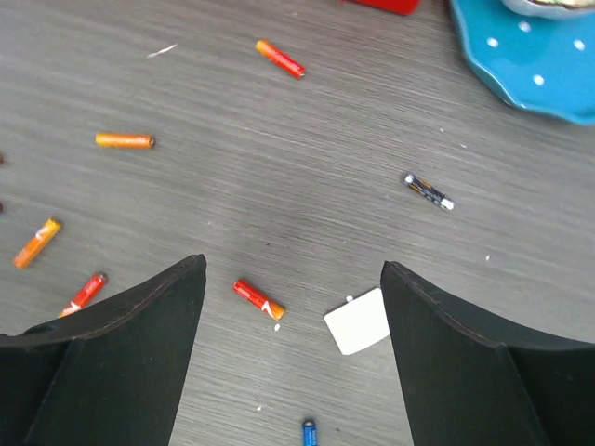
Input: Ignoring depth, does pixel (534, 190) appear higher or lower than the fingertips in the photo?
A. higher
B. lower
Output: A
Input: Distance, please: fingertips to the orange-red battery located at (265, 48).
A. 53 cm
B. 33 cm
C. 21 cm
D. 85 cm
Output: C
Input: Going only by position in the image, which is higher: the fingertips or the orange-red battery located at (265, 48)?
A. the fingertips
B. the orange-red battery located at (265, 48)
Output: B
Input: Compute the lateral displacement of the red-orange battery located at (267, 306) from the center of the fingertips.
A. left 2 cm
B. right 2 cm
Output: A
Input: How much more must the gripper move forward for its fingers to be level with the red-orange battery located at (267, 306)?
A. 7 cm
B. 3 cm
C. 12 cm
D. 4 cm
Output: D
